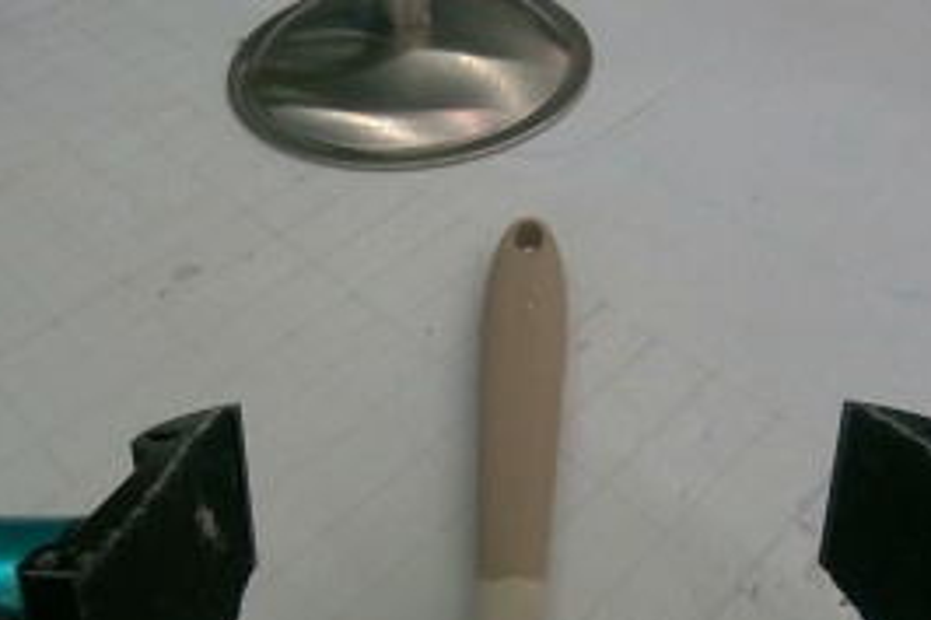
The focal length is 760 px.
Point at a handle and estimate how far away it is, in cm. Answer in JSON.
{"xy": [523, 341], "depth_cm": 20.5}
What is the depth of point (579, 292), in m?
0.23
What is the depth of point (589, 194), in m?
0.26
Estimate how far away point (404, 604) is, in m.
0.17
